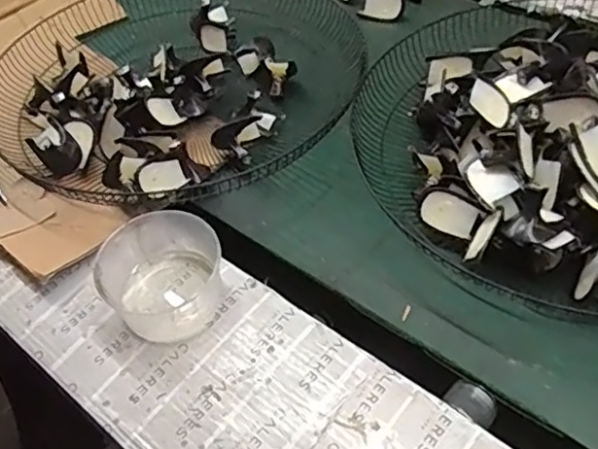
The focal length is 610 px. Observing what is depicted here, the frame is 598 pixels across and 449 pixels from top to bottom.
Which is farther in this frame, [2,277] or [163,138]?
[163,138]

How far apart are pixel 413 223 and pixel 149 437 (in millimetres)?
333

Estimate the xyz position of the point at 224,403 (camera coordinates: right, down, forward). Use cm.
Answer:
(-6.6, 15.6, 53.4)

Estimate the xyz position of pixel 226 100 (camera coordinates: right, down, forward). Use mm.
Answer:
(-98, -165, 808)

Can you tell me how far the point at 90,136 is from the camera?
728mm

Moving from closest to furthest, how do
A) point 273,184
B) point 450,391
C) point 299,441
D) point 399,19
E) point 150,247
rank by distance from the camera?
point 299,441
point 450,391
point 150,247
point 273,184
point 399,19

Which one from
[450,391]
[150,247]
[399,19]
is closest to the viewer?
[450,391]

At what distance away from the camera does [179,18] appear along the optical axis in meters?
0.978

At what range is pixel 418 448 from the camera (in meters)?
0.498

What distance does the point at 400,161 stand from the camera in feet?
2.391

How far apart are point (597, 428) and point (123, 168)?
0.513m

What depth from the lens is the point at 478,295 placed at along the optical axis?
1.971ft

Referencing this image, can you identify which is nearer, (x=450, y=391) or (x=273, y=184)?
(x=450, y=391)

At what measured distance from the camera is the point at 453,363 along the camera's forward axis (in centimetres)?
56.1

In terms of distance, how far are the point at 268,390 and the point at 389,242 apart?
0.676 ft

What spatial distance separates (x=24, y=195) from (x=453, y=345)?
51.0 centimetres

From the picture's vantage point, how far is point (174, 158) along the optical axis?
68.4cm

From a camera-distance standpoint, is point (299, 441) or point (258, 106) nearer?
point (299, 441)

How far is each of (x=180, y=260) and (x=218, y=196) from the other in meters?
0.091

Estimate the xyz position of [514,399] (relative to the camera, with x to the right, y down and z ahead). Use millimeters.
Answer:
(184, 150, 540)

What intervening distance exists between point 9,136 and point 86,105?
0.107 m

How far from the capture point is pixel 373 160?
2.338 ft

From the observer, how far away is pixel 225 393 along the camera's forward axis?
0.539 metres
